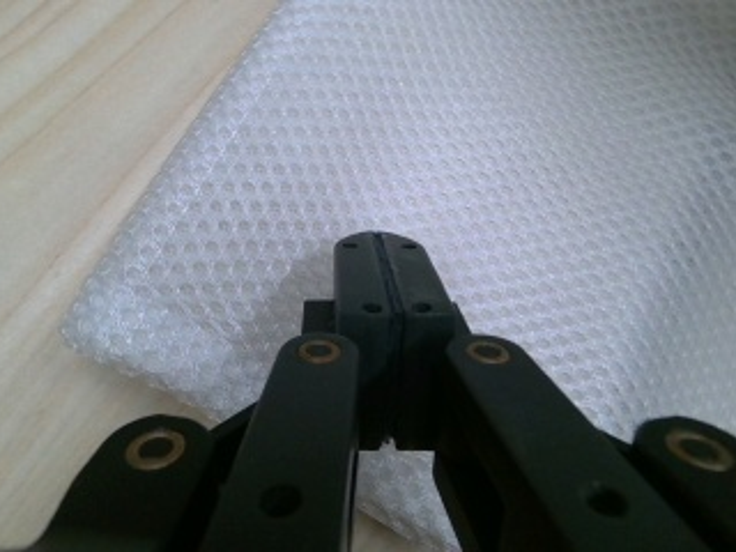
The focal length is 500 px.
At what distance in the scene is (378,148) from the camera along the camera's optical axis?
0.367ft

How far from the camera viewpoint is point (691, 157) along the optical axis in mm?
129

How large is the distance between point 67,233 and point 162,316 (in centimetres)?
3.5

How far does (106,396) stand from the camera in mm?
99

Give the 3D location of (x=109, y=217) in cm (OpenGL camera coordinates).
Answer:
(-5.7, 1.3, -10.7)

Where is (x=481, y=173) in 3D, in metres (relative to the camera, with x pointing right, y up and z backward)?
(0.026, 0.023, -0.116)

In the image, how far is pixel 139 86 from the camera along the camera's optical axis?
11.6 centimetres

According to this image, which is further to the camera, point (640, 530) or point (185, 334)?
point (185, 334)

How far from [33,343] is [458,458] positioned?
8.7 cm

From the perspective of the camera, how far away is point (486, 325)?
10.8 centimetres

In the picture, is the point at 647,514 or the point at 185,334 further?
the point at 185,334

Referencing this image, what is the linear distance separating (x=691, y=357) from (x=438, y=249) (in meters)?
0.06

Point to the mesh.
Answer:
(564, 173)

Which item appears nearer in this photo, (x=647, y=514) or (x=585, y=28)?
(x=647, y=514)

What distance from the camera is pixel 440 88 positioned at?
0.12 m

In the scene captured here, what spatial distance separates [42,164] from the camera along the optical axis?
0.11 meters

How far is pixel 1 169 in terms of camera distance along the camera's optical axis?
0.344ft

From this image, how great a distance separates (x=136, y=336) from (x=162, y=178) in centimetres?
3.6
